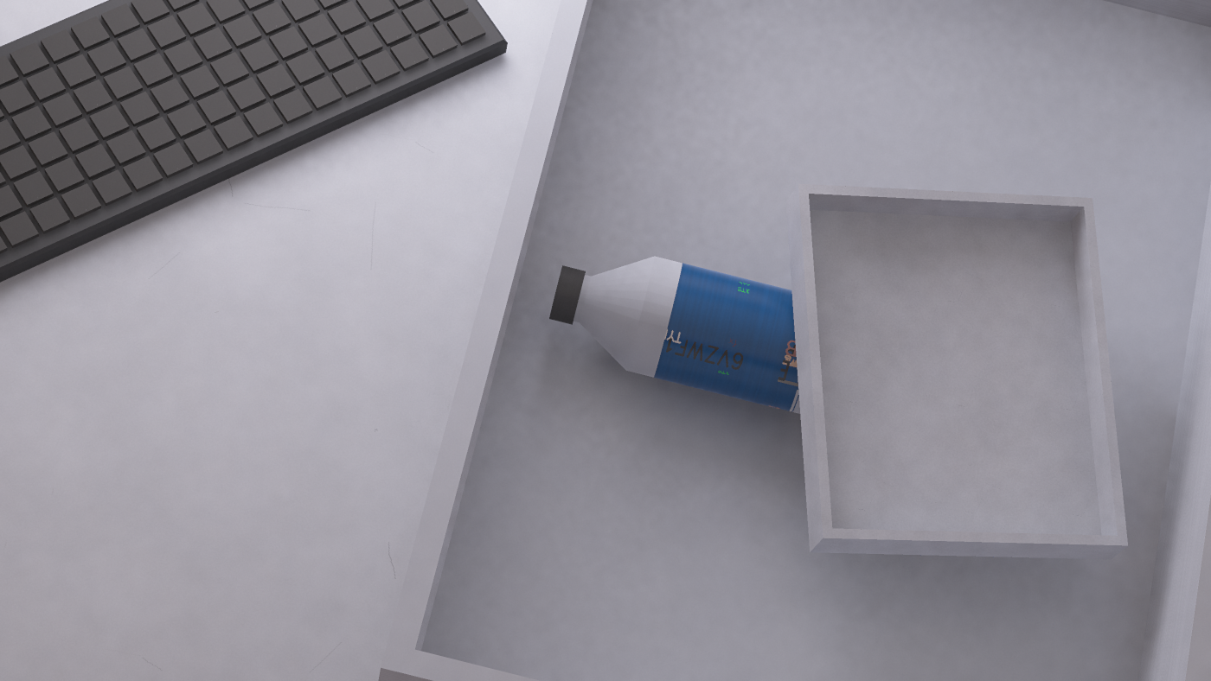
Could you tell me the width of the bottle seen at <689, 327> in feet?
Answer:
approximately 0.2 feet
What is the length of the bottle seen at <689, 327> at its widest or tallest, whichever is longer in feet?
Answer:
approximately 0.4 feet
